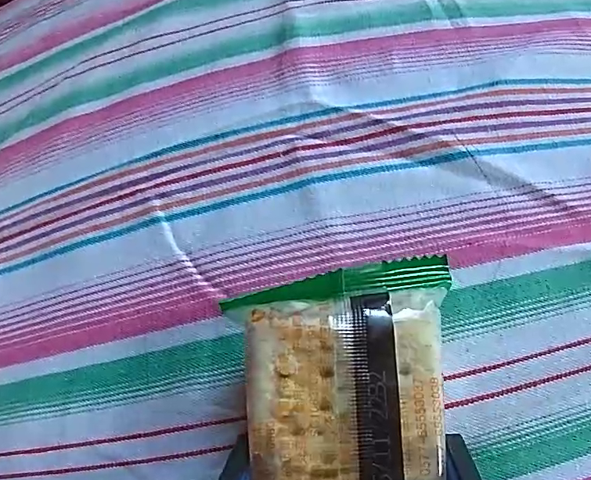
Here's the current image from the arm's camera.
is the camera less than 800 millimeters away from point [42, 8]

Yes

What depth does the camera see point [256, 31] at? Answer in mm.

286 millimeters.

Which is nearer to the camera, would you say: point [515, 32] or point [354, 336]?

Point [354, 336] is closer.

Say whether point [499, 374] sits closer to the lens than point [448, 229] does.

Yes

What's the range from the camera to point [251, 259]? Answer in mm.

Its depth is about 213 millimeters.

